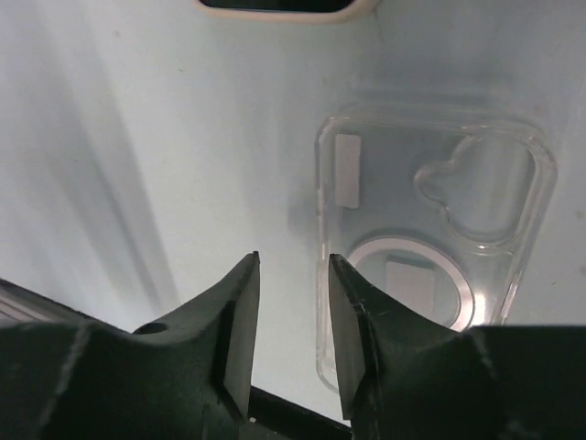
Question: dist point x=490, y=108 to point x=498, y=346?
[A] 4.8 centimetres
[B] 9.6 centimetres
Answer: [B]

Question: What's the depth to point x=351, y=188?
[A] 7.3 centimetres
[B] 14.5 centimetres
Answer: [B]

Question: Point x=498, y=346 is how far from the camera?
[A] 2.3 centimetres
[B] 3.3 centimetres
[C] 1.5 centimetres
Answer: [B]

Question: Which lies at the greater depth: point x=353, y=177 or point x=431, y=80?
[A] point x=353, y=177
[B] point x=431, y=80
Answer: [A]

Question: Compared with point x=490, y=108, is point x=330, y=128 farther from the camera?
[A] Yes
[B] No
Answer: [A]

